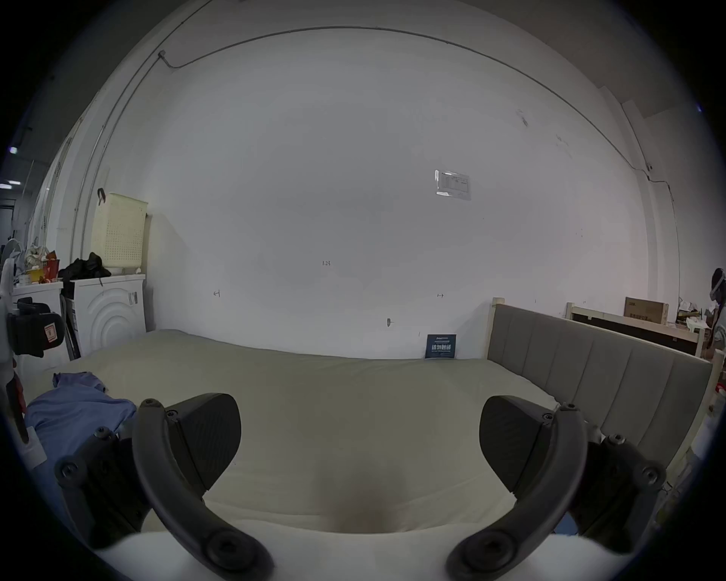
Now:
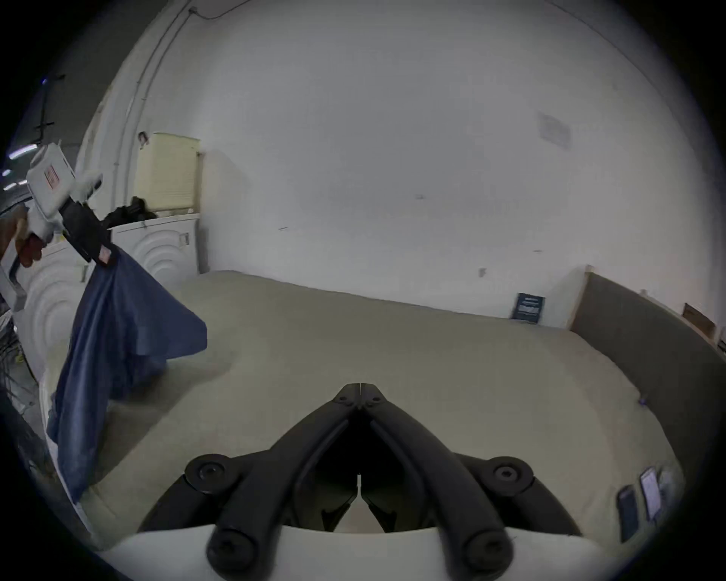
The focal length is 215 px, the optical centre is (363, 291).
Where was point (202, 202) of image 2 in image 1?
[149, 263]
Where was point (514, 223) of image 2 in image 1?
[414, 275]
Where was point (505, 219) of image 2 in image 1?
[405, 273]
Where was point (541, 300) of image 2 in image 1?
[453, 337]
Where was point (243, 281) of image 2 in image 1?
[184, 340]
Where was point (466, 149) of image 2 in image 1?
[367, 216]
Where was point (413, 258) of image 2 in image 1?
[325, 316]
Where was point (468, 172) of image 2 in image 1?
[368, 236]
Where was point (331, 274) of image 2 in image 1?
[258, 334]
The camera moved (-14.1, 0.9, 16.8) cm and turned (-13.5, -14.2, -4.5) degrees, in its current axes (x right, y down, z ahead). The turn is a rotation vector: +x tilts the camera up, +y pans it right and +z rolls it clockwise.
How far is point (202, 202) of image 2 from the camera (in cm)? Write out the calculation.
In image 1: (149, 263)
Lens distortion: too large to triangulate
Estimated depth ~ 106.6 cm
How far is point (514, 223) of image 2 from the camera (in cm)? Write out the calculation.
In image 1: (414, 275)
Lens distortion: too large to triangulate
Estimated depth ~ 77.6 cm
